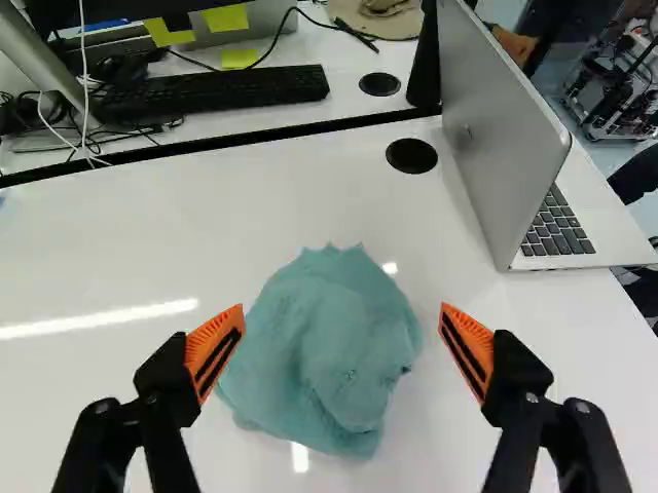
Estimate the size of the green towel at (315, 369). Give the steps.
Physical span ≈ 21.2 cm
Opposite edges: (286, 438), (366, 255)
Apparent span = √((366 − 286)² + (438 − 255)²) = 200 px
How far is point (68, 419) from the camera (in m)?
0.243
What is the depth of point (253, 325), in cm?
27.1
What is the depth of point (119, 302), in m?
0.305
